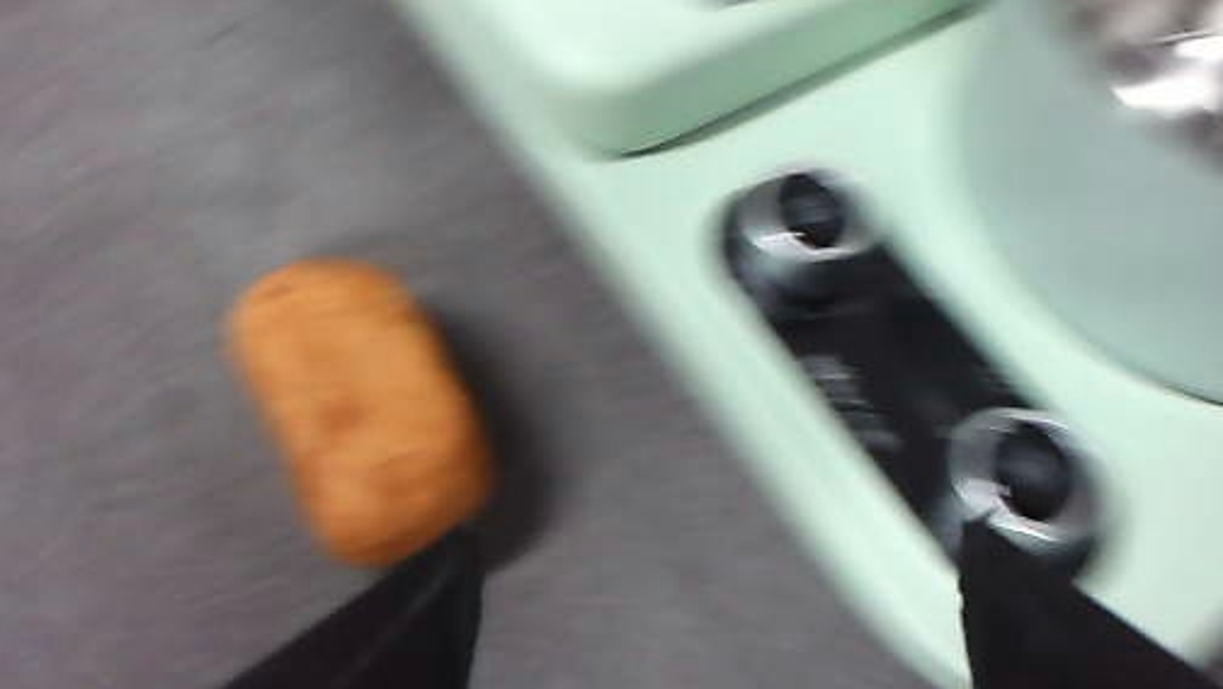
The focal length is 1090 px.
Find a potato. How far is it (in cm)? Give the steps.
Position in the image: (355, 386)
Edge pixels: (278, 441), (450, 364)
Apparent size = √((450 − 278)² + (441 − 364)²) = 188 px
Real size ≈ 4.7 cm
Distance from the camera = focal length × real size / apparent size = 1090 × 4.7 / 188 = 27.2 cm
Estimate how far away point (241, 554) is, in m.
0.30
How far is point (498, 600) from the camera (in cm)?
30.3
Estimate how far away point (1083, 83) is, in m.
0.25
